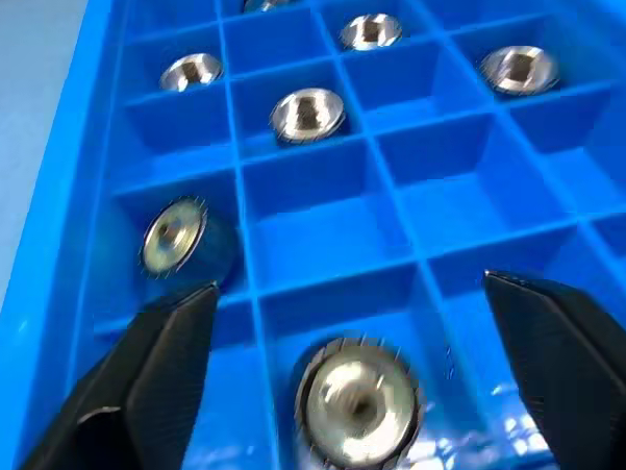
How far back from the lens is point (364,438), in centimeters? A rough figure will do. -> 12
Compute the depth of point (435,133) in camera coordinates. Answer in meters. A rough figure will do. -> 0.17
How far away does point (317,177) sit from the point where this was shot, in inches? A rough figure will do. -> 7
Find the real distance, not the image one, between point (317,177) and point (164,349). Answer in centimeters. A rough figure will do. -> 12
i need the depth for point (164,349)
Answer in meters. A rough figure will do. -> 0.07
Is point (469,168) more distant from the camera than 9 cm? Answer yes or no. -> Yes
